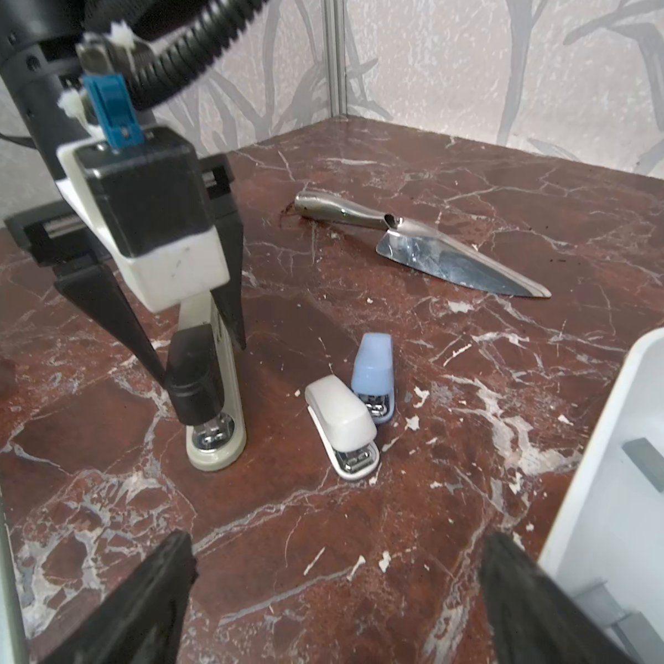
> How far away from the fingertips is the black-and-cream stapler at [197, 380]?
That's about 0.137 meters.
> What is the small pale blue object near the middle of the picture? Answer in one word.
Stapler
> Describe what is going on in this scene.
A robot gripper with dark fingers is reaching down around an object on a reddish-brown marbled surface. Other small items and a metal serving tool lie nearby, with part of a white container at the right. Behind the surface are pale walls with a grey branch-like pattern.
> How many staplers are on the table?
Three staplers
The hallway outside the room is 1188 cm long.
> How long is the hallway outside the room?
The hallway outside the room is 1188 cm long.
